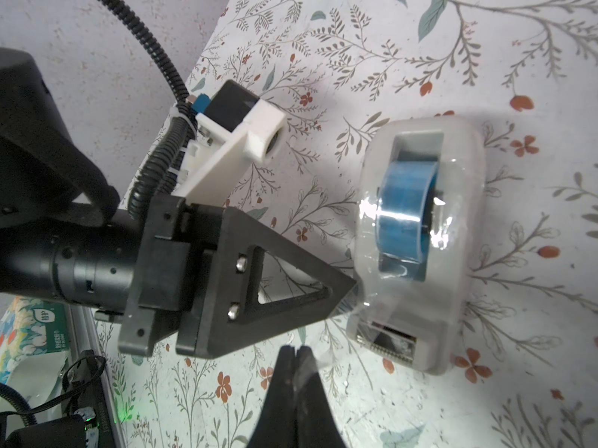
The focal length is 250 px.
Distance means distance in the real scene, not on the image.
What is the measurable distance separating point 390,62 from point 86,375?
46.1 centimetres

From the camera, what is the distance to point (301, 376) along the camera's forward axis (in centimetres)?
7.7

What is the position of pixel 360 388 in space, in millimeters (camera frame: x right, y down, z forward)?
(37, 93, 154)

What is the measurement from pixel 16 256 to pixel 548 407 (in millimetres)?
262

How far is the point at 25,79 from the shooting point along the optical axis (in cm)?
9.3

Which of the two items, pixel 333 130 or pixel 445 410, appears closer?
pixel 445 410

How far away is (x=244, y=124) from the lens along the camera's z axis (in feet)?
0.506

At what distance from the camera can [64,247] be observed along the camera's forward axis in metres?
0.128

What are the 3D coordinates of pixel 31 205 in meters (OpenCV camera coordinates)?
(-0.122, -0.008, 0.113)

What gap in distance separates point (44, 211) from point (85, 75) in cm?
38.3

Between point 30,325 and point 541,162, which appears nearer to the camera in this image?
point 541,162

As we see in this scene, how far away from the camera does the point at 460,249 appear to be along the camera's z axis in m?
0.111

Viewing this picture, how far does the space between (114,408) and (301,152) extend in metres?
0.331

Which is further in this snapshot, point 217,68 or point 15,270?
point 217,68

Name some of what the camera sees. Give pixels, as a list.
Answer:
- tape dispenser (461, 294)

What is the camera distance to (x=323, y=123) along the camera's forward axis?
0.224 metres

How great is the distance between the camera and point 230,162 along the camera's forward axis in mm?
154

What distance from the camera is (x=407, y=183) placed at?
0.110 meters
